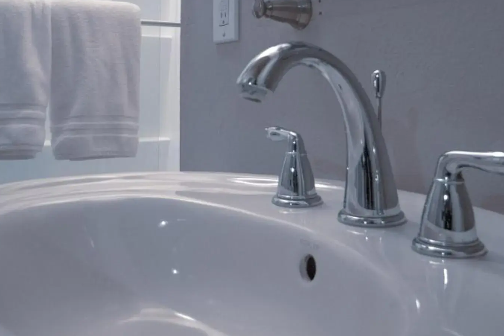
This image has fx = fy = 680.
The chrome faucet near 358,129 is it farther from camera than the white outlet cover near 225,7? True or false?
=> false
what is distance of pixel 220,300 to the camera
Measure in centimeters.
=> Seen from the camera, pixel 220,300 lies at a depth of 72.8 centimeters.
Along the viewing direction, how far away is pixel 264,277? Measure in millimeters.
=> The camera is separated from pixel 264,277 by 703 millimeters.
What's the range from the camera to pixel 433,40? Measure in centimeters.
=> Pixel 433,40 appears at a camera distance of 75.2 centimeters.
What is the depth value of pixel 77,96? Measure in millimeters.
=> In camera coordinates, pixel 77,96 has a depth of 1446 millimeters.
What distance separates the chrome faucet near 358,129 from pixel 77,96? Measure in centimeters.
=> distance from the chrome faucet near 358,129 to pixel 77,96 is roughly 89.1 centimeters
